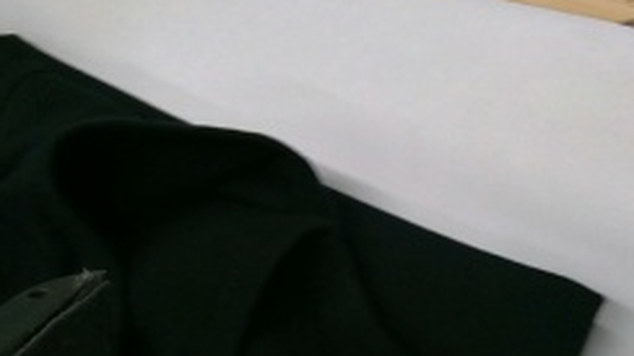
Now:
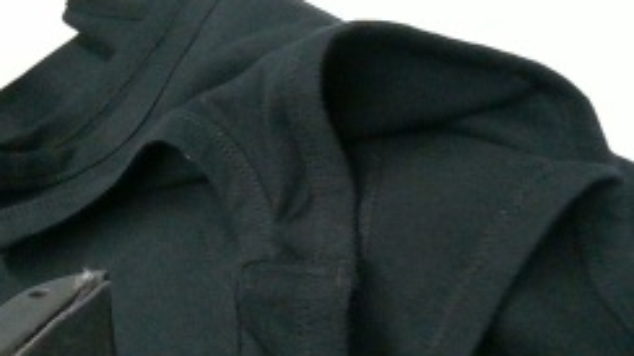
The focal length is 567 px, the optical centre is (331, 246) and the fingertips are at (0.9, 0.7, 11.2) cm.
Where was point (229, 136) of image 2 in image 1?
[14, 229]
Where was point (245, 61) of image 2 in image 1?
[19, 156]
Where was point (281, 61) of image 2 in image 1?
[31, 161]
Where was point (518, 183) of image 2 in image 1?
[253, 241]
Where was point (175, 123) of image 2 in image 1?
out of view
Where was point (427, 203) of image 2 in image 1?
[182, 269]
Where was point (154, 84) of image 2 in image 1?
out of view
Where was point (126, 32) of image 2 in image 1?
out of view
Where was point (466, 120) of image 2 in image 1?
[222, 187]
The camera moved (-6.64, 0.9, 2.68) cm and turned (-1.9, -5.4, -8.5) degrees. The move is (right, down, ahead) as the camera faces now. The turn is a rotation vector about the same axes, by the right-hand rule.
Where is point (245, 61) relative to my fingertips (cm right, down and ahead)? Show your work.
In image 1: (19, 156)
Lens distortion: small
Without the rotation = (19, 156) rotated by (1.9, 5.4, 8.5) degrees = (100, 101)
Parallax in x = 100 - 245 = -145 px
Pixels from centre = 100 - 331 = -231 px
Depth = (focal length * move right - pixels from centre * move ahead) / parallax = (567 * (-6.64) - (-231) * 2.68) / (-145) = (-3764.88 - (-619.08)) / (-145) = -3145.8 / (-145) = 21.7 cm
Right of the camera = (x - centre x) * depth / focal length = (245 - 331) * 21.7 / 567 = -3.3 cm
Down from the camera = (y - centre y) * depth / focal length = (61 - 246) * 21.7 / 567 = -7.1 cm
Offset = (right, down, depth) - fingertips = (-3.3, -7.1, 21.7) - (0.9, 0.7, 11.2) = (-4.2, -7.8, 10.5) cm
Between the fingers? no
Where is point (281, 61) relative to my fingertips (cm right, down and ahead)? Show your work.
In image 1: (31, 161)
Lens distortion: small
Without the rotation = (31, 161) rotated by (1.9, 5.4, 8.5) degrees = (111, 108)
Parallax in x = 111 - 281 = -170 px
Pixels from centre = 111 - 331 = -220 px
Depth = (focal length * move right - pixels from centre * move ahead) / parallax = (567 * (-6.64) - (-220) * 2.68) / (-170) = (-3764.88 - (-589.6)) / (-170) = -3175.28 / (-170) = 18.7 cm
Right of the camera = (x - centre x) * depth / focal length = (281 - 331) * 18.7 / 567 = -1.6 cm
Down from the camera = (y - centre y) * depth / focal length = (61 - 246) * 18.7 / 567 = -6.1 cm
Offset = (right, down, depth) - fingertips = (-1.6, -6.1, 18.7) - (0.9, 0.7, 11.2) = (-2.5, -6.8, 7.5) cm
Between the fingers? no
